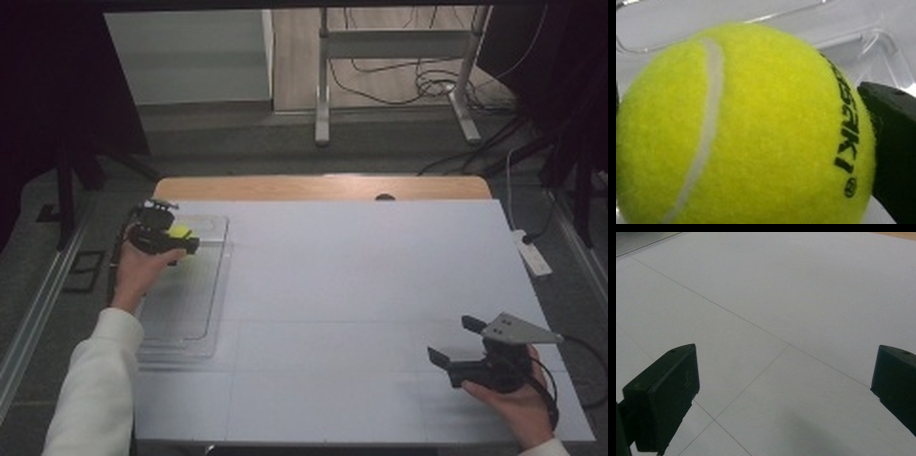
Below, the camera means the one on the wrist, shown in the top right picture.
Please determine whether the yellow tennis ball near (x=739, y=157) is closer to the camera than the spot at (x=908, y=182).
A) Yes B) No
A
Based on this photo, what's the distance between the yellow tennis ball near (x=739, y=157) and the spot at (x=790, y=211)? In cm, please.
1.3 cm
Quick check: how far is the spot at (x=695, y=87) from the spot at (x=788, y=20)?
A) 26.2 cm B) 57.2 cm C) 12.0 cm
C
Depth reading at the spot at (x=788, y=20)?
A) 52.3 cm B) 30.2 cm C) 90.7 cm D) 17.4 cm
D
